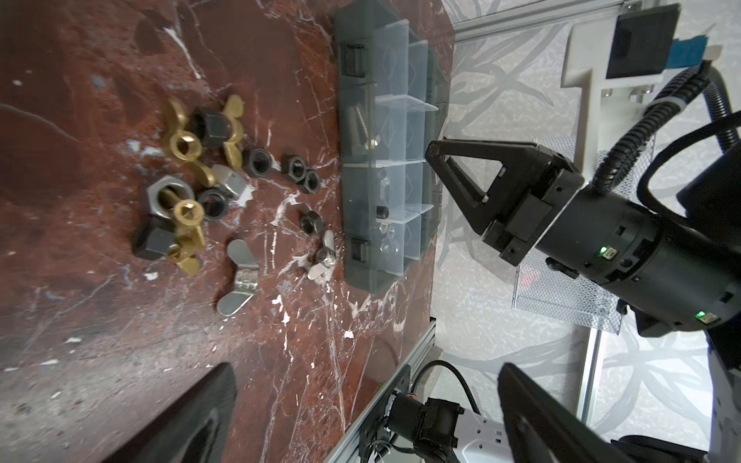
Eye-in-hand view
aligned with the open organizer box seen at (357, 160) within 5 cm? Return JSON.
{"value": true}

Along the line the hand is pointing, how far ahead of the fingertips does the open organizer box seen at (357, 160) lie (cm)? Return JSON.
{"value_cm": 23.0}

